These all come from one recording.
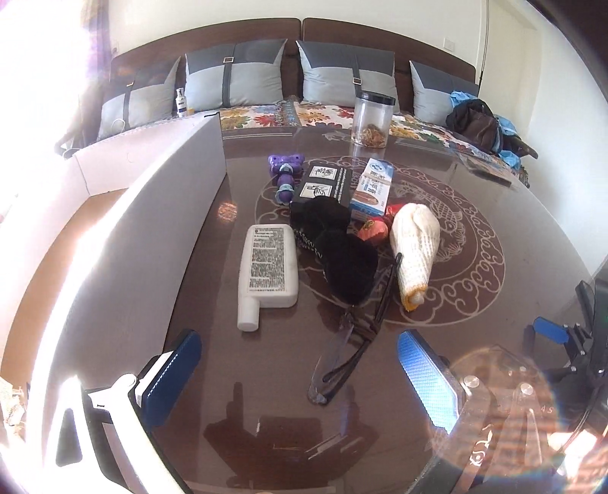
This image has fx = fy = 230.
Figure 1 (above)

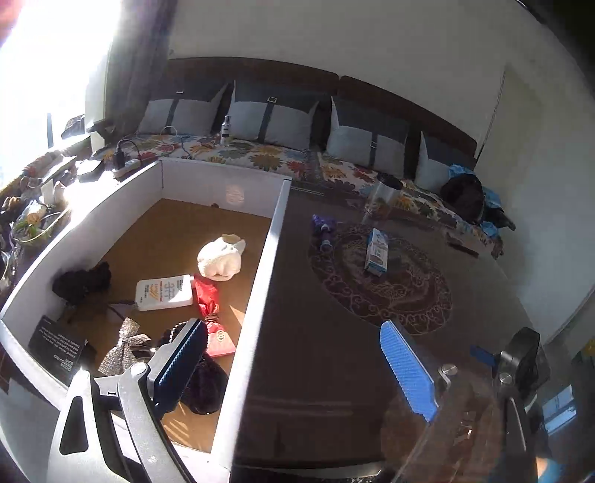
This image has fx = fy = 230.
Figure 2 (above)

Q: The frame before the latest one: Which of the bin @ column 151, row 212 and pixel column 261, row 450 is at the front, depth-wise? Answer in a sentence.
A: I'd say pixel column 261, row 450.
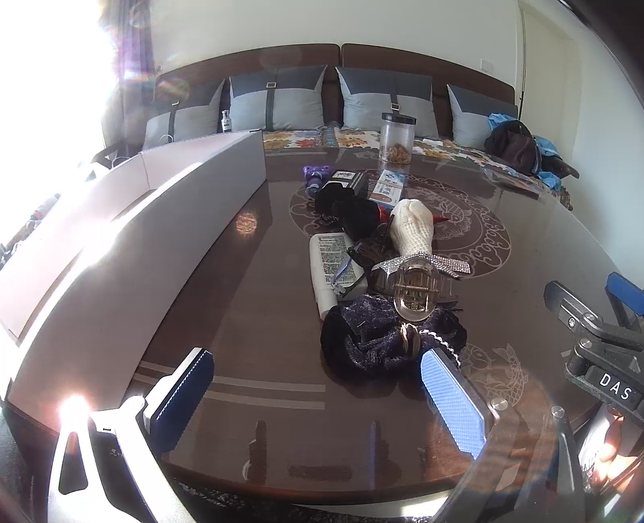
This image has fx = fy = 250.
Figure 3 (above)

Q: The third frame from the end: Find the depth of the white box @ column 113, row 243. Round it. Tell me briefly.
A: About 10 cm.
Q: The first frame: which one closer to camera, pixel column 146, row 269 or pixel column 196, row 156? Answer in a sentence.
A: The nearer one is pixel column 146, row 269.
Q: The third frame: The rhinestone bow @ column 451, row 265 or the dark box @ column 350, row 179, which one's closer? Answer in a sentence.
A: I'd say the rhinestone bow.
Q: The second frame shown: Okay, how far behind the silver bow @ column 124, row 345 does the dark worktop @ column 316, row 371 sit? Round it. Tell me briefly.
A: 9 cm more distance.
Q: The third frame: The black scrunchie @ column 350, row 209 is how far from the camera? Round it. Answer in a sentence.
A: That's 25 cm.
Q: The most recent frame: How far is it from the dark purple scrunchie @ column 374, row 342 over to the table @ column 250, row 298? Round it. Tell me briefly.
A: About 13 cm.
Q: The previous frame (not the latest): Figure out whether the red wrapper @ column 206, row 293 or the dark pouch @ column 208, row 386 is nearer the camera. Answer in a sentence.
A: The dark pouch is nearer the lens.
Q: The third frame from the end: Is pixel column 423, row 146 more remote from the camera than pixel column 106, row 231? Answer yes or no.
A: yes
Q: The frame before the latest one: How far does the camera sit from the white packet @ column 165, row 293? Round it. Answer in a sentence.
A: It's roughly 28 cm from the lens.
